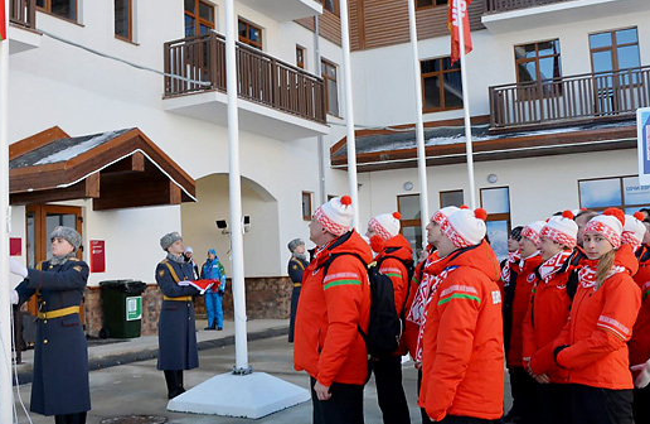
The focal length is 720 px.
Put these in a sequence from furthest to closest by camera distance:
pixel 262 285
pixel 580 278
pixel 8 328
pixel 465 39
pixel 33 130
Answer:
pixel 262 285
pixel 465 39
pixel 33 130
pixel 8 328
pixel 580 278

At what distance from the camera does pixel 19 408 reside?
8107 mm

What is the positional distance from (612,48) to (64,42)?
15.2 metres

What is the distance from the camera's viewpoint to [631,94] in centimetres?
1950

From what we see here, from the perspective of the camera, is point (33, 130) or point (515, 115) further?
point (515, 115)

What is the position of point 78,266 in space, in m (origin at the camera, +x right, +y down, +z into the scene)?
(-2.03, 0.45, 6.01)

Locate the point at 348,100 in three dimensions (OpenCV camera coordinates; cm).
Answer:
(35, -168, 1080)

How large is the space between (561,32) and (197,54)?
11418mm

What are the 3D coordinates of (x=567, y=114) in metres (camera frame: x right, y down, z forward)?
(6.79, -2.74, 20.07)

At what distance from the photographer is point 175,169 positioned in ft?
39.7

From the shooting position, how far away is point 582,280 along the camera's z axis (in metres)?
4.31

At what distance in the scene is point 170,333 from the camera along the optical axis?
8370mm

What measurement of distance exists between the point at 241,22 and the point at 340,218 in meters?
14.4

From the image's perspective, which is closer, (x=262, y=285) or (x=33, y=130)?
(x=33, y=130)

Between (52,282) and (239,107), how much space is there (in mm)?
10046

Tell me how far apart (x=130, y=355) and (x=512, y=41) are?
1505 centimetres

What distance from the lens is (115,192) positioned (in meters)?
13.1

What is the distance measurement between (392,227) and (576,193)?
15.6m

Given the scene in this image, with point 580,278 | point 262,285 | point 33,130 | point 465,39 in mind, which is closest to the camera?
point 580,278

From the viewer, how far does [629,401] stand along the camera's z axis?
13.5 feet

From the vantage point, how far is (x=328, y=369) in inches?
174

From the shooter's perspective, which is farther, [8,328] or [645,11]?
[645,11]

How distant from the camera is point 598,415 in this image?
408 centimetres
